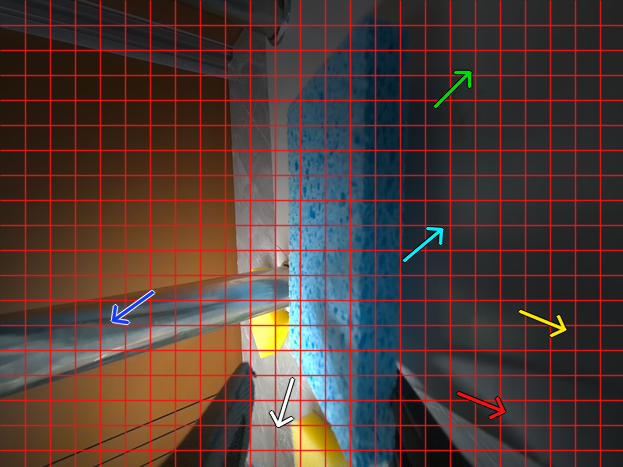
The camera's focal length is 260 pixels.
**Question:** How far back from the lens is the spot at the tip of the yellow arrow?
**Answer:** approximately 61 mm

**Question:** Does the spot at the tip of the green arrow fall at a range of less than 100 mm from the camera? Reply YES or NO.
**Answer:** YES

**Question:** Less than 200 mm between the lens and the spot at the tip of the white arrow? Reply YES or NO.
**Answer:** NO

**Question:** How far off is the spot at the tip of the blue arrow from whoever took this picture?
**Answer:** approximately 116 mm

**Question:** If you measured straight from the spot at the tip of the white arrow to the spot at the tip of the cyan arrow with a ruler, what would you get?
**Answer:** approximately 403 mm

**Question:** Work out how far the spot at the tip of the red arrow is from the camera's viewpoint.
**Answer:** approximately 73 mm

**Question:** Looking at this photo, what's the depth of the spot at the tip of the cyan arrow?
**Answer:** approximately 84 mm

